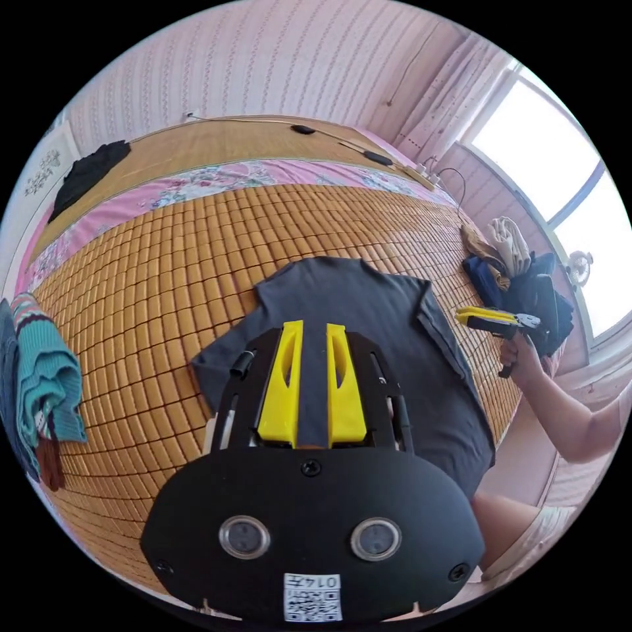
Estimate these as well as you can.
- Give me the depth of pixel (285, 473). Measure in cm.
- 4.4 centimetres
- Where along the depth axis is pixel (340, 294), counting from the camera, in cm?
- 30.4 centimetres
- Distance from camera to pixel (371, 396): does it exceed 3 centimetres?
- Yes
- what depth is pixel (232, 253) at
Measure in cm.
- 28.0 centimetres
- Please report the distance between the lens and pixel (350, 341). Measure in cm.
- 10.3 centimetres
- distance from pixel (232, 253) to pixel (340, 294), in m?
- 0.195 metres
